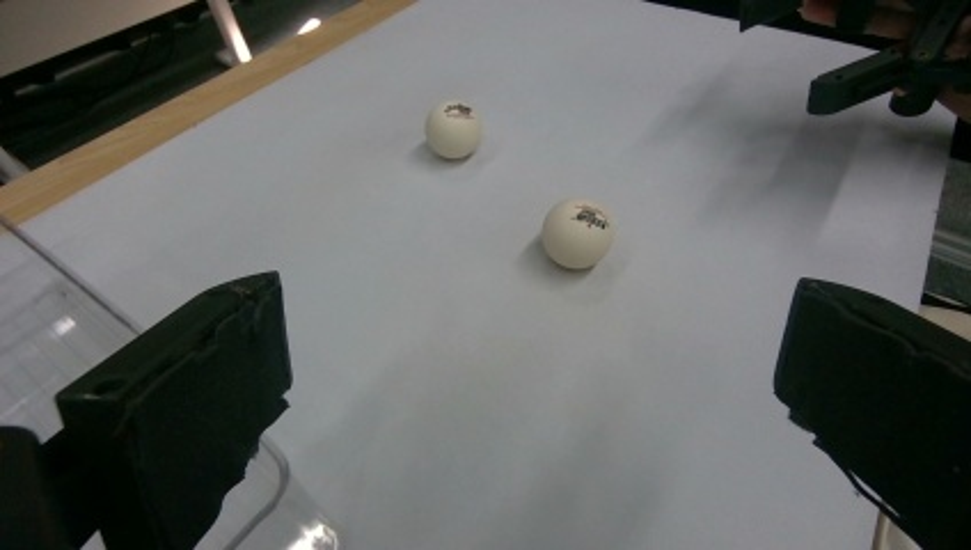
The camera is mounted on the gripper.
1. Quick check: is the ping-pong ball at [578, 234] too wide for fingers that open to 26 mm? Yes or no?
yes
2. From this view, does the white ball at [454, 124] appear wider than 20 mm? Yes or no?
yes
3. Which way, up or down in the image, would the white ball at [454, 124] have to slide to end up at the ping-pong ball at [578, 234]?
down
